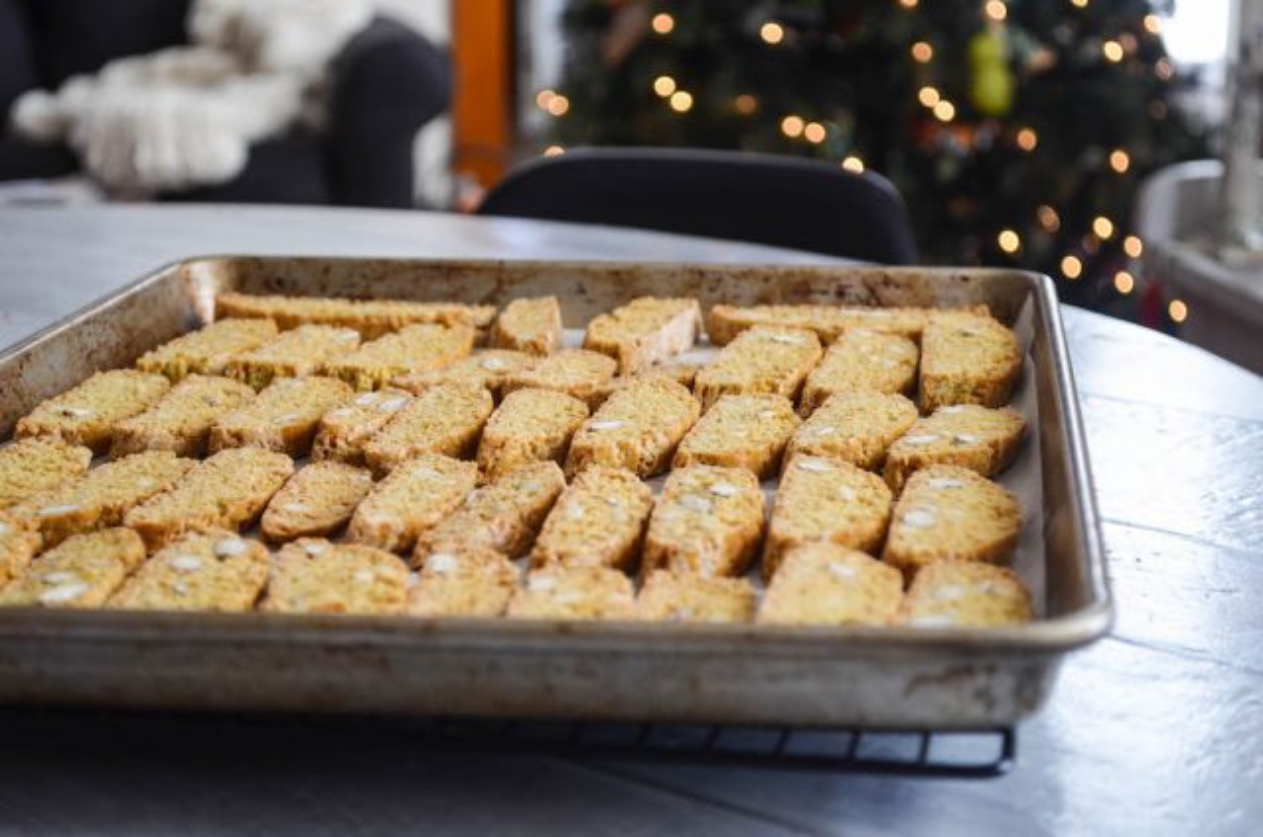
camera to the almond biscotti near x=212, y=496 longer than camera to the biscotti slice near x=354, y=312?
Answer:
No
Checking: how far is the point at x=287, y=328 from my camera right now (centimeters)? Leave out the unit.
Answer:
116.0
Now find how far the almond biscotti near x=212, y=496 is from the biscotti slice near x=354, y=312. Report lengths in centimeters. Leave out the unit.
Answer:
25.3
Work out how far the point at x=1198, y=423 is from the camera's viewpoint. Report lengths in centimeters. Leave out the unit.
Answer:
105.0
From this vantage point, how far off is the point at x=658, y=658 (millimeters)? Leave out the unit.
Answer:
757
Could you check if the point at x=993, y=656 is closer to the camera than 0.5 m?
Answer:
No
